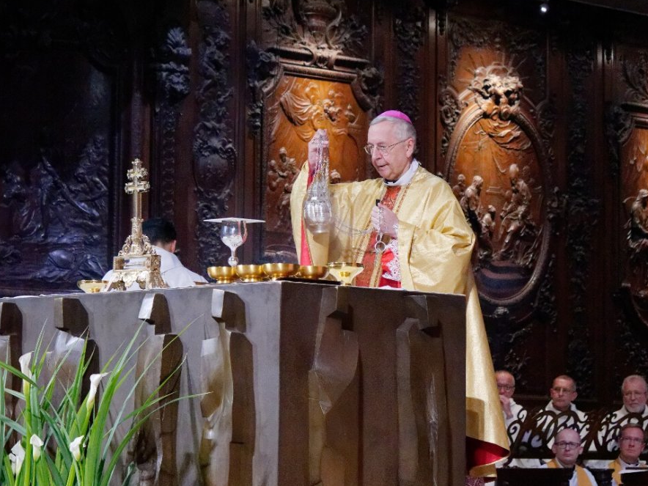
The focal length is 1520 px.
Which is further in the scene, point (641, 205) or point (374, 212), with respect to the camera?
point (641, 205)

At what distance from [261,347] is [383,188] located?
224cm

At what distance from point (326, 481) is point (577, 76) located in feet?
28.8

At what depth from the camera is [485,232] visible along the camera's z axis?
1210 centimetres

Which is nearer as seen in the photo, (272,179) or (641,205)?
(272,179)

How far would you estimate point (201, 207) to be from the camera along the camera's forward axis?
10.4 m

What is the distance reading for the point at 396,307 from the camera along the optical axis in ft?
15.3

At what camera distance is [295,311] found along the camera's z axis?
4338mm

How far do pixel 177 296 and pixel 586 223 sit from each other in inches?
329

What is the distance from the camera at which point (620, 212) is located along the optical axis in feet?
42.1

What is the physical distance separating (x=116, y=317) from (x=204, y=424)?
58 centimetres

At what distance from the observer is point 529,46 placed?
40.8ft

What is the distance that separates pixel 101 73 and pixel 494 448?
5.35 m

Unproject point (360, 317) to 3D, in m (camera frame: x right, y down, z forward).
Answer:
(0.11, 0.22, 4.55)

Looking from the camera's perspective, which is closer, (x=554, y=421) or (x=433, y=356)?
(x=433, y=356)

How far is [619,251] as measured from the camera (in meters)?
12.8

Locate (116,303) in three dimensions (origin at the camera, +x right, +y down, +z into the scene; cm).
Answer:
(-66, 19, 489)

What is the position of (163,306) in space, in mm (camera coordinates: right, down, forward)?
(-490, 193, 4678)

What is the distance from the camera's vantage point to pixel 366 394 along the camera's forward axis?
4.56 metres

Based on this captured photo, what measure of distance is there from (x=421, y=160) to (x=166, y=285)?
5.47m

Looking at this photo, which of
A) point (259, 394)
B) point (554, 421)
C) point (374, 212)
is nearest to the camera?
point (259, 394)

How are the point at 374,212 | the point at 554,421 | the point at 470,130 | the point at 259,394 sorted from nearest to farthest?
1. the point at 259,394
2. the point at 374,212
3. the point at 554,421
4. the point at 470,130

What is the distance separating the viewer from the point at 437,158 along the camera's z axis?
11.7 metres
